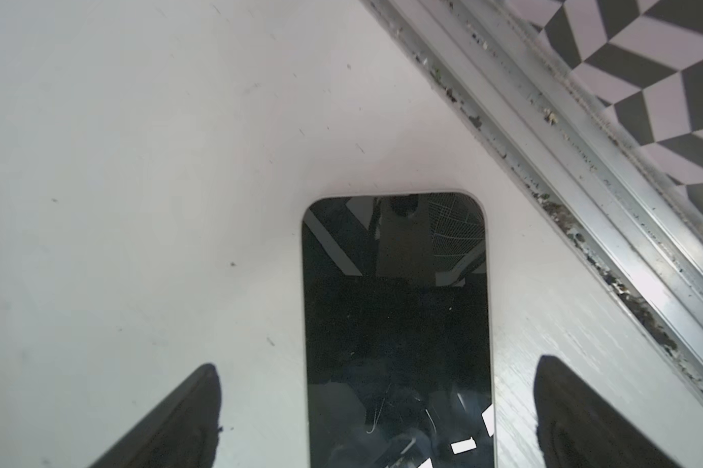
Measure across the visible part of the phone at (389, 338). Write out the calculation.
Actual size ≈ 7.2 cm
Opposite edges: (305, 341), (490, 335)
Apparent size = √((490 - 305)² + (341 - 335)²) = 185 px
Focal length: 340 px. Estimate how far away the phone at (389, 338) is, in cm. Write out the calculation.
Distance = focal length × actual size / apparent size = 340 × 7.2 / 185 = 13.2 cm
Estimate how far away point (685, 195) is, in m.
0.169
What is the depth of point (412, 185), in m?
0.140
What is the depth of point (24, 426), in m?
0.145
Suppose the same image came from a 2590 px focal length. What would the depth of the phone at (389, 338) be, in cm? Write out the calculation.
Distance = focal length × actual size / apparent size = 2590 × 7.2 / 185 = 100.8 cm
